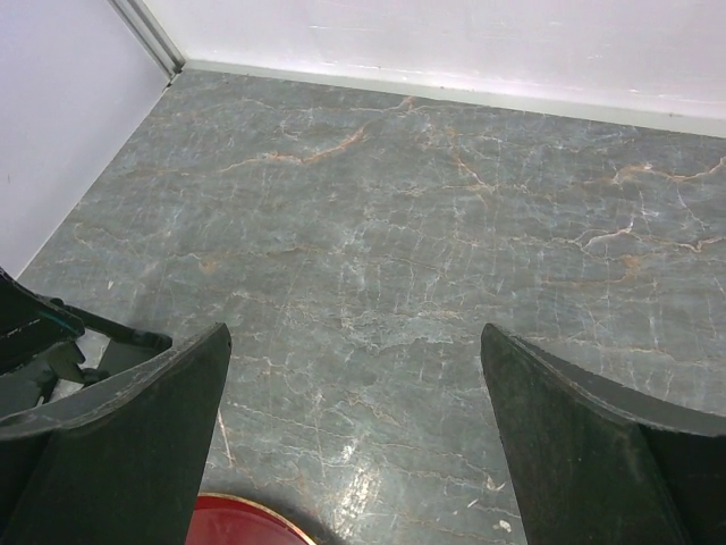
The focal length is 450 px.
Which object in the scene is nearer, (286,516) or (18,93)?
(286,516)

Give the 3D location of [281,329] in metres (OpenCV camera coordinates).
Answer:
(-0.072, 0.051, 0.403)

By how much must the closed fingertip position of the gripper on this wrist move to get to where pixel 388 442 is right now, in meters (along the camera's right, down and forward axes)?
(0.023, 0.106, 0.183)

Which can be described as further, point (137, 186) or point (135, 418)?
point (137, 186)

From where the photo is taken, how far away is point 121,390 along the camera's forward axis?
0.09m

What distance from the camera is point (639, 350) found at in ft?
1.02

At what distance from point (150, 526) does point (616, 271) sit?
35.1 cm

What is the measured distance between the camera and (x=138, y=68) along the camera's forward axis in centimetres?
67.0

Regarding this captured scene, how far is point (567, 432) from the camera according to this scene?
8.8cm

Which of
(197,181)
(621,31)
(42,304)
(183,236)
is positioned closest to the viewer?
(42,304)

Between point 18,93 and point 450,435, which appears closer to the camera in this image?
point 450,435

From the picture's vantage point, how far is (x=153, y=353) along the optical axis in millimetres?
425

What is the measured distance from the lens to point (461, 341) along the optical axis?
13.83 inches

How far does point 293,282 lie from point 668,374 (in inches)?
12.10

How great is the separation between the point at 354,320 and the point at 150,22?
57.1 centimetres

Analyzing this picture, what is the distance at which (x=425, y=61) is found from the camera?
0.49 meters

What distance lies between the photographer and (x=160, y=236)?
505 millimetres

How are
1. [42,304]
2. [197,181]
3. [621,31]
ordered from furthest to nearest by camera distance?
[197,181] > [621,31] > [42,304]

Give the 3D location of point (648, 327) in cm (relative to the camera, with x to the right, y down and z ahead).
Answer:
(20.7, 3.9, 31.6)

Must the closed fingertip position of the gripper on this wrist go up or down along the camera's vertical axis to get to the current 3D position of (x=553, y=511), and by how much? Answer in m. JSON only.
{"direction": "down", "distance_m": 0.031}

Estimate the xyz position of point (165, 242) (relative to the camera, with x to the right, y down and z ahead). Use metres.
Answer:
(-0.221, -0.035, 0.500)

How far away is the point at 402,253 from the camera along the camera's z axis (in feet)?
1.32

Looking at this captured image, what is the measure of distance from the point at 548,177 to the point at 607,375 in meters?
0.18

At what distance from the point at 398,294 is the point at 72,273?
0.40m

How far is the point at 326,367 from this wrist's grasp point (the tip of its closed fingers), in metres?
0.23

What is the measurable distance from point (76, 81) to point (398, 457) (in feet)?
2.10

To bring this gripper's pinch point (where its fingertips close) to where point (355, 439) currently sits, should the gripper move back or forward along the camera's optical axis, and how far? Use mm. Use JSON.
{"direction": "forward", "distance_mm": 191}
